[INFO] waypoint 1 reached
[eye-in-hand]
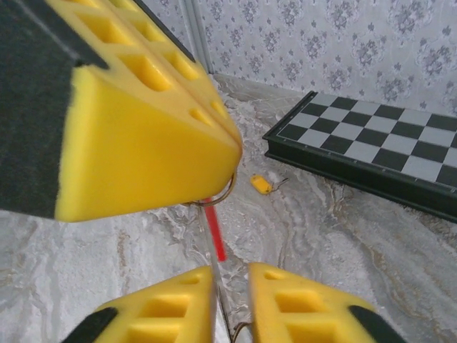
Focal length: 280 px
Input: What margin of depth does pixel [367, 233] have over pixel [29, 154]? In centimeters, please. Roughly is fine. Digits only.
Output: 31
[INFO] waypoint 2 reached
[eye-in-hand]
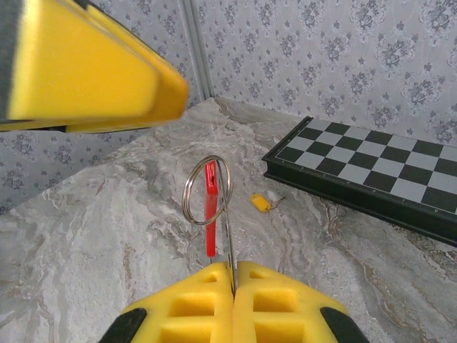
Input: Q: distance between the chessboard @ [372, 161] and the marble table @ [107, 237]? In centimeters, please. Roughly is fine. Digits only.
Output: 48
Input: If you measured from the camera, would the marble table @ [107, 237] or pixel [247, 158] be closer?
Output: marble table @ [107, 237]
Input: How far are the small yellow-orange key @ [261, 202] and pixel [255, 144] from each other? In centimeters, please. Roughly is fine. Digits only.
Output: 19
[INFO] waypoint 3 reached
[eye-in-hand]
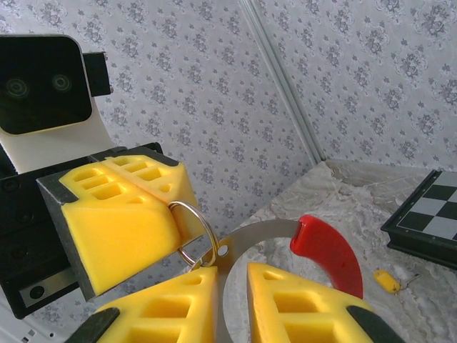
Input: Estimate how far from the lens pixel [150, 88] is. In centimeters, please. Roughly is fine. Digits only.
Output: 72
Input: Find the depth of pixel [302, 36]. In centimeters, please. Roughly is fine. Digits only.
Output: 72
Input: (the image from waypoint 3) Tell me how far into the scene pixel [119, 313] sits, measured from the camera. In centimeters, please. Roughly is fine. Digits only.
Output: 6
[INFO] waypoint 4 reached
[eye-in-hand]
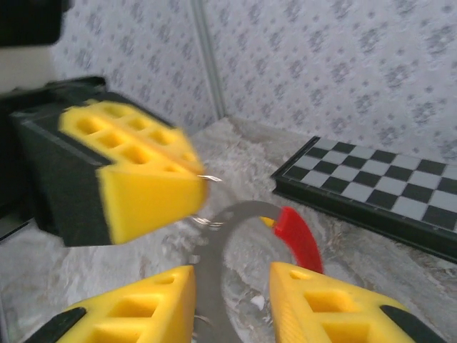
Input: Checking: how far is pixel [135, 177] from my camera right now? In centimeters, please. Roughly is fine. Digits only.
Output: 10
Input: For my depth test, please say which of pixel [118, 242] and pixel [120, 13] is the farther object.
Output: pixel [120, 13]
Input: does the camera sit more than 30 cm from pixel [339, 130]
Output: Yep.
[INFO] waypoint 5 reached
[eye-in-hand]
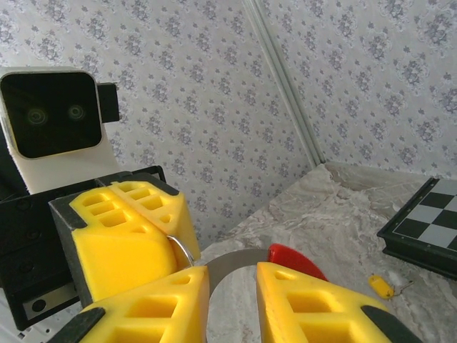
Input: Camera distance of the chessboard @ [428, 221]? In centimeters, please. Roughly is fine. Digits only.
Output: 45
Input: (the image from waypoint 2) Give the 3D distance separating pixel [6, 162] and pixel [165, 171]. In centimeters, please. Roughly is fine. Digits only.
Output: 35
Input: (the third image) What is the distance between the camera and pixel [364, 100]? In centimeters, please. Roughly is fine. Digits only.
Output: 68
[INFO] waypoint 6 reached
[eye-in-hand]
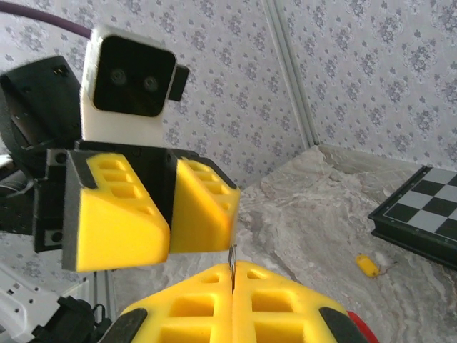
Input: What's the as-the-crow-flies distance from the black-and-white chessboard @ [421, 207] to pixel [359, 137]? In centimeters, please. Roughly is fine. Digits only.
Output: 35
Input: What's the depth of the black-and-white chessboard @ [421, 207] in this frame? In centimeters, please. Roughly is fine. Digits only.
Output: 47
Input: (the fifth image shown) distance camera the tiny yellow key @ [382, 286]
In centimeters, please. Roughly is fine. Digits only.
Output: 43
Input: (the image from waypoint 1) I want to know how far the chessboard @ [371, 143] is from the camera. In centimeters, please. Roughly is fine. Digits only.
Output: 43
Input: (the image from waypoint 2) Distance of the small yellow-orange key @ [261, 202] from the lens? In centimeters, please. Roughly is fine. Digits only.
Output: 49
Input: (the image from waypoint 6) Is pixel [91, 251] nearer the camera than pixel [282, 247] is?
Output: Yep.
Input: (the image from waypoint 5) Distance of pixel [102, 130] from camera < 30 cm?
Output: Yep.
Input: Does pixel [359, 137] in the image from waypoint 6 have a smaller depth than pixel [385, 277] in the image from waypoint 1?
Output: Nope.
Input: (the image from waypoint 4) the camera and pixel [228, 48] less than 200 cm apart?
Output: Yep.
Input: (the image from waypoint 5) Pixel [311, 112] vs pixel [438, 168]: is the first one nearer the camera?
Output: Nope.
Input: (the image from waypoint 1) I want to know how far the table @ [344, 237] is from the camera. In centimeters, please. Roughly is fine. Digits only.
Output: 37
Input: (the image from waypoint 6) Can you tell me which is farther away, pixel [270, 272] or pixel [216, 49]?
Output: pixel [216, 49]
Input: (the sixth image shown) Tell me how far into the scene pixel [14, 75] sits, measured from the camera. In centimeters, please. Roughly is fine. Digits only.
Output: 19
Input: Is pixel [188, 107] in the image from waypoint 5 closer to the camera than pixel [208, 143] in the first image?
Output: Nope.
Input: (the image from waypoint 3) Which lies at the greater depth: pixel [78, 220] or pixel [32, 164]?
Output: pixel [32, 164]
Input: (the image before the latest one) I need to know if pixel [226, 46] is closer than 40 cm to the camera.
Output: Nope.
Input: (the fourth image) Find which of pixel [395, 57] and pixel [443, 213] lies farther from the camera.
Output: pixel [395, 57]
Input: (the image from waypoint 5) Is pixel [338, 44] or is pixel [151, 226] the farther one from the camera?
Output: pixel [338, 44]
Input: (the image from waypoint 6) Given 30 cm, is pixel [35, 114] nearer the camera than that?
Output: Yep.
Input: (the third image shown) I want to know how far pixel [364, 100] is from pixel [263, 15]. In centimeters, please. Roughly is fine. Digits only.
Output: 38
